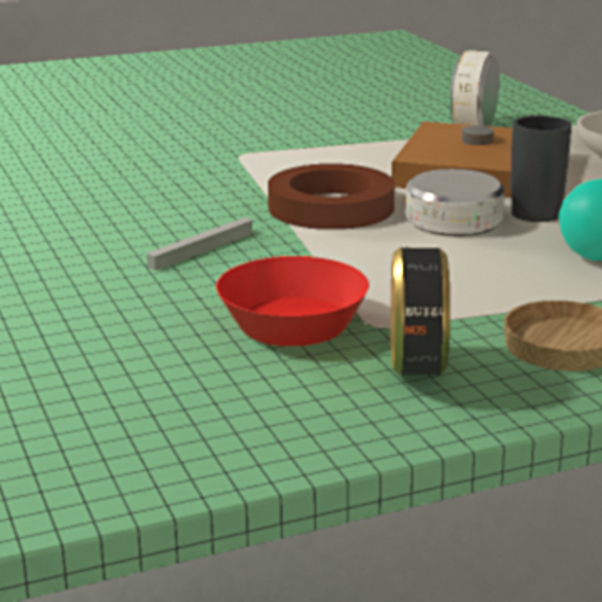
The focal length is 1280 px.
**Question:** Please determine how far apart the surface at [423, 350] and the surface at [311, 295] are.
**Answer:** Roughly 17.2 centimeters

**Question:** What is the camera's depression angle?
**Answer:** Roughly 24 degrees

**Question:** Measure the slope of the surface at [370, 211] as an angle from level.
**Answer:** Roughly 90 degrees

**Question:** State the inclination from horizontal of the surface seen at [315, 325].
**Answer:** Roughly 62 degrees

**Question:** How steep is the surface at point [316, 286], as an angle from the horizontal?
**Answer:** Roughly 61 degrees

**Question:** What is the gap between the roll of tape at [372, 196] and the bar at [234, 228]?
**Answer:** Roughly 3.6 centimeters

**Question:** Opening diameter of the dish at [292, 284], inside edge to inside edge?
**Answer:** Roughly 10.8 centimeters

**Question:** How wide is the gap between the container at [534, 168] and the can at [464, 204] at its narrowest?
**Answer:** Roughly 1.0 centimeters

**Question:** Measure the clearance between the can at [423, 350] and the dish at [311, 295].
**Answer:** Roughly 2.2 centimeters

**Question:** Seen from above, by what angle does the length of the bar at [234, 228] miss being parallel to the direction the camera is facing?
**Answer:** Roughly 43 degrees

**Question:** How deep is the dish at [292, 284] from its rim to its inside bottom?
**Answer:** Roughly 2.8 centimeters

